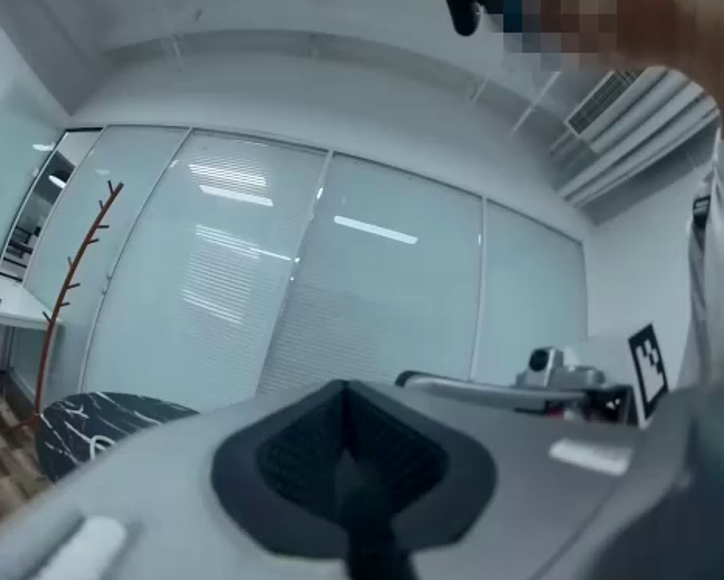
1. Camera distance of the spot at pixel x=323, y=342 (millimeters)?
About 1172 millimeters.
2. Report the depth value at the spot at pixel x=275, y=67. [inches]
About 56.6 inches.
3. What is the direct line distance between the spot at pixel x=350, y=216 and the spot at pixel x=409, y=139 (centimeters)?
About 78.7 centimeters.
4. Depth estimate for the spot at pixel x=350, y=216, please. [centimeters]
About 131.9 centimeters.
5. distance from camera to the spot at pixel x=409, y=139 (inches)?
About 58.3 inches.
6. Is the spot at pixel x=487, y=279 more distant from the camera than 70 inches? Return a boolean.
False
